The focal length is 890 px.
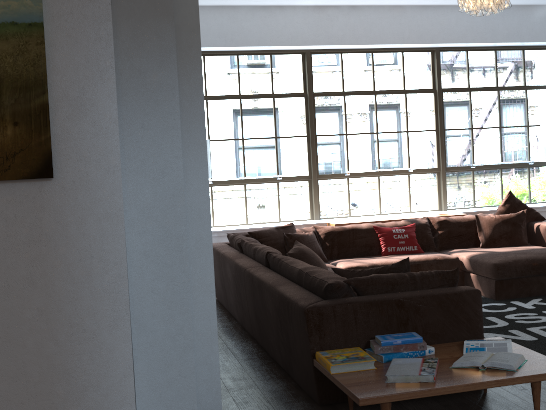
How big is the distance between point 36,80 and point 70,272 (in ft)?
1.80

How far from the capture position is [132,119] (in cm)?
388

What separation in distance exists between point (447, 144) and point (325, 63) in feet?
5.72

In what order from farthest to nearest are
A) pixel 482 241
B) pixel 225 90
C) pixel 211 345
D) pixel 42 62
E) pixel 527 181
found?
pixel 527 181 > pixel 225 90 > pixel 482 241 > pixel 211 345 > pixel 42 62

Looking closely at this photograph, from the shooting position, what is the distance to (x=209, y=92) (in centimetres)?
982

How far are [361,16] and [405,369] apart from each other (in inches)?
244

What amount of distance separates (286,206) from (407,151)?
157 cm

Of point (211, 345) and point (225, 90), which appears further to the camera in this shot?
point (225, 90)

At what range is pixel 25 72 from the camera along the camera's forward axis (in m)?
2.53

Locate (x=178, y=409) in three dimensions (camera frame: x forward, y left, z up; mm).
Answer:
(3970, 409, -895)

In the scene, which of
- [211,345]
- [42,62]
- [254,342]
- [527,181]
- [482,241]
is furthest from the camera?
[527,181]

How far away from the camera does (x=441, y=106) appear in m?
10.3

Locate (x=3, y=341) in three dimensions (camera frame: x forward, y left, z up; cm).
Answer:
(257, 75, -38)

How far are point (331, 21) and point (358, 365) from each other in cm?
593

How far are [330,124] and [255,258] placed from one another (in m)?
3.24

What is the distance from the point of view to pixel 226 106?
9825 mm

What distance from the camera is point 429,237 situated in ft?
29.2

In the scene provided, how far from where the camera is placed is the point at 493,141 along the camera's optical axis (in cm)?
1047

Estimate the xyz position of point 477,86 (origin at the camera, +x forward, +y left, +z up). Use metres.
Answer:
(10.43, -2.45, 1.42)

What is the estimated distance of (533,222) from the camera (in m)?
8.96

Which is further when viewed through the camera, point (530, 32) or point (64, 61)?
point (530, 32)

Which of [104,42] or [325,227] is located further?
[325,227]

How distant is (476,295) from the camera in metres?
4.99
